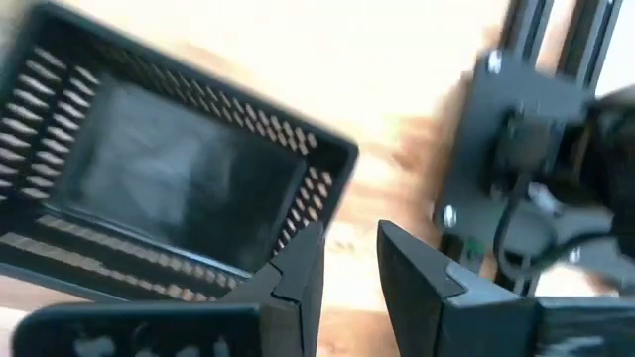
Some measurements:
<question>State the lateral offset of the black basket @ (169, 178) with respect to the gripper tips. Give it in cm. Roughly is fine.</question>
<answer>left 11</answer>
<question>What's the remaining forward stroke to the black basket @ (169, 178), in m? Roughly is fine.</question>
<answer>0.09</answer>
